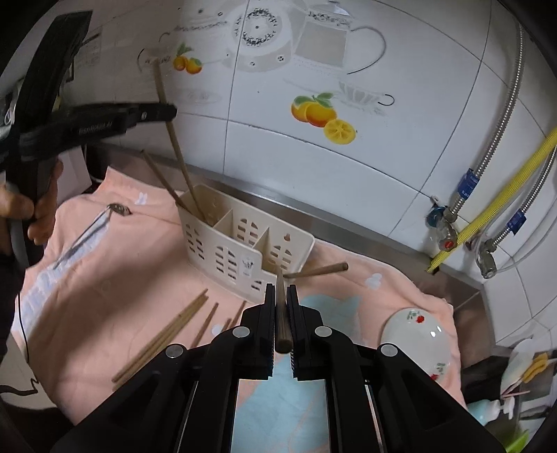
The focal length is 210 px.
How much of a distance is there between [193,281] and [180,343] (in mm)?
113

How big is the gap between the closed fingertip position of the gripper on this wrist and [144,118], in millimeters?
179

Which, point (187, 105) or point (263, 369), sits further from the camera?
point (187, 105)

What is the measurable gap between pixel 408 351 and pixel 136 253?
568 mm

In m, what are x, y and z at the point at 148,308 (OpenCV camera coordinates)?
(-0.215, 0.119, 0.296)

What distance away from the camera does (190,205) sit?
30.0 centimetres

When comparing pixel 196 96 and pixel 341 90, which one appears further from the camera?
pixel 196 96

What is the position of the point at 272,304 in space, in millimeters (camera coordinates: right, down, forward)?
(-3, 32, 98)

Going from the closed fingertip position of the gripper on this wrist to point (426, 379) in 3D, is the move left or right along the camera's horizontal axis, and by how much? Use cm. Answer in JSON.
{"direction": "right", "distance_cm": 4.5}

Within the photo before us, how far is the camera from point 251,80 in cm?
25.0

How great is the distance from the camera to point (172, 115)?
0.540 ft

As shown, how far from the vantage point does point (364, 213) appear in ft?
1.14

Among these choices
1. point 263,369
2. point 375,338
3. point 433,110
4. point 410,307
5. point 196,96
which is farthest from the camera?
point 410,307

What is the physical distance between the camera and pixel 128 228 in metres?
0.39

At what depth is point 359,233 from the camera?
35.5 cm

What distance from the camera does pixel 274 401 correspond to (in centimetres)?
24.6

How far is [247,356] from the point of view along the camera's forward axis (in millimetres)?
66

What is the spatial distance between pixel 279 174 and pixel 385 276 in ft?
0.91

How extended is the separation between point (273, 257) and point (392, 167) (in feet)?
0.76

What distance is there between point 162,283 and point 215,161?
0.24 meters

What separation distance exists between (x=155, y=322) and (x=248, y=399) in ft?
0.61

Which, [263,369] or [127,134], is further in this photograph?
[127,134]

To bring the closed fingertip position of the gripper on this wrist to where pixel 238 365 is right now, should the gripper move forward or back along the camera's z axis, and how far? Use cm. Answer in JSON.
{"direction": "back", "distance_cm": 6.8}

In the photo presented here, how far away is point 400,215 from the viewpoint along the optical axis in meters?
0.32

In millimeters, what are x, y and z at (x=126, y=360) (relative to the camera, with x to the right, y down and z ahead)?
(-234, 191, 227)

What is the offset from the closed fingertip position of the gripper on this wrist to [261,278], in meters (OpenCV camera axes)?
(-0.023, 0.019, 0.157)

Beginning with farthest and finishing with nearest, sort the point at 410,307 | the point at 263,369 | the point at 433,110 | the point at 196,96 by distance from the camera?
1. the point at 410,307
2. the point at 196,96
3. the point at 433,110
4. the point at 263,369
